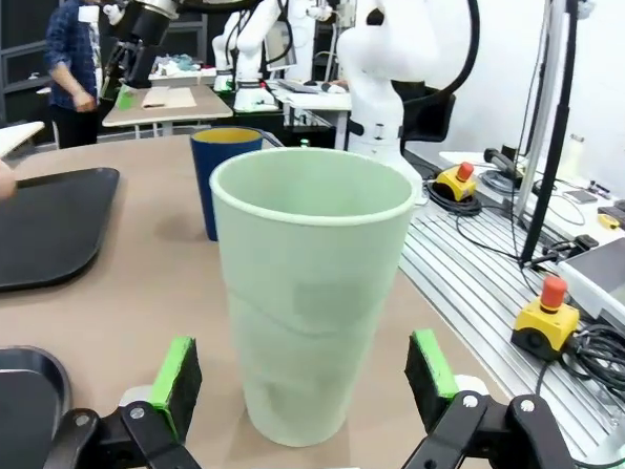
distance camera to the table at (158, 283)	13.2 in
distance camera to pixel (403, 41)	24.7 in
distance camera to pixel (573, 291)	21.8 in
